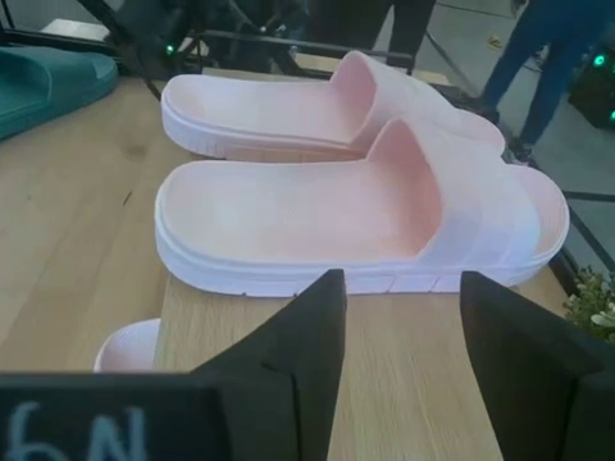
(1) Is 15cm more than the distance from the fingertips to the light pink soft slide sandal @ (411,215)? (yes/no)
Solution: Yes
